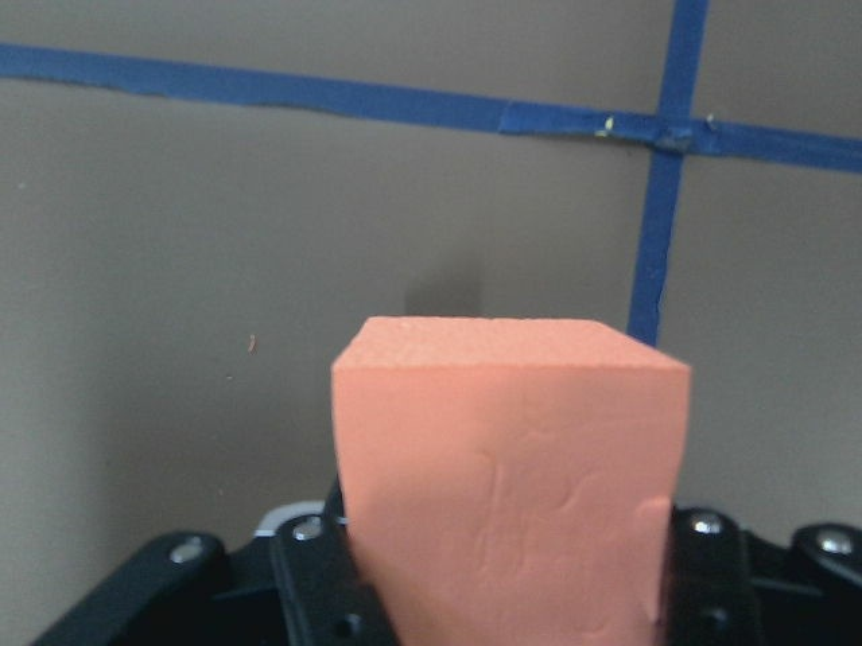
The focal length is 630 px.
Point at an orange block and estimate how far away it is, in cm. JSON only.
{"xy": [509, 450], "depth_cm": 11.0}
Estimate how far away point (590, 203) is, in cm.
18.6
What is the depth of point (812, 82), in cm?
18.6
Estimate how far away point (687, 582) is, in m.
0.090
